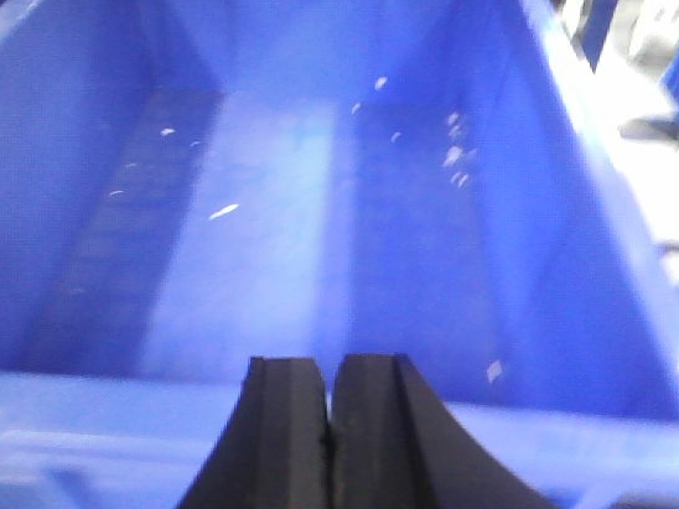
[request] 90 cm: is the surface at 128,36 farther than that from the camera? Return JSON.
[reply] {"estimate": false}
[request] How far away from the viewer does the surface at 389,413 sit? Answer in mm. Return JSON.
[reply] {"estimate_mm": 98}
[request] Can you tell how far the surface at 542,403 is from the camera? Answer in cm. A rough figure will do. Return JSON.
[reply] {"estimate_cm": 34}
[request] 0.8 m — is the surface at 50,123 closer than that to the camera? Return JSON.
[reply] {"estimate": true}
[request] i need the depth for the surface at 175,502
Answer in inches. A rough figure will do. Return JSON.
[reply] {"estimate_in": 10}
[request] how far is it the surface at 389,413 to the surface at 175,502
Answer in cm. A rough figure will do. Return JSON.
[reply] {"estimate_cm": 18}
